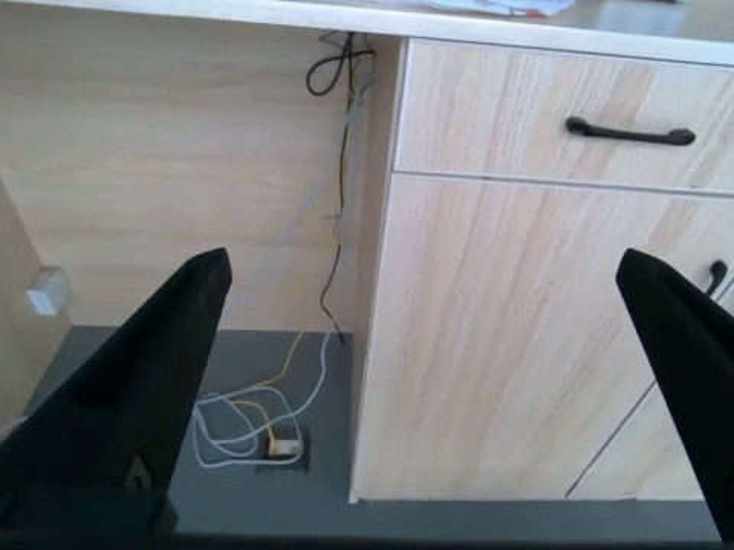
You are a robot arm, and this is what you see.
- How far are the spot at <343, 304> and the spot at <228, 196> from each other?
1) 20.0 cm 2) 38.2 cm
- 2) 38.2 cm
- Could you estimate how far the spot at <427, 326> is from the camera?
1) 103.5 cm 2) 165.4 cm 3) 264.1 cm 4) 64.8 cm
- 4) 64.8 cm
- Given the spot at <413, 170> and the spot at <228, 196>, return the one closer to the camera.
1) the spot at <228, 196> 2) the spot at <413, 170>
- 2) the spot at <413, 170>
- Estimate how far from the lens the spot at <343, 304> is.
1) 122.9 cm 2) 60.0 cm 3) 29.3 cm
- 1) 122.9 cm
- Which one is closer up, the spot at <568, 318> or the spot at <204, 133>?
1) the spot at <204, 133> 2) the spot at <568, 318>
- 2) the spot at <568, 318>
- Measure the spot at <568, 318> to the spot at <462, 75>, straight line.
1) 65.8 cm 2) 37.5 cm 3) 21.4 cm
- 2) 37.5 cm
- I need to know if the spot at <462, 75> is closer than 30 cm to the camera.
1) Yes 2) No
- 2) No
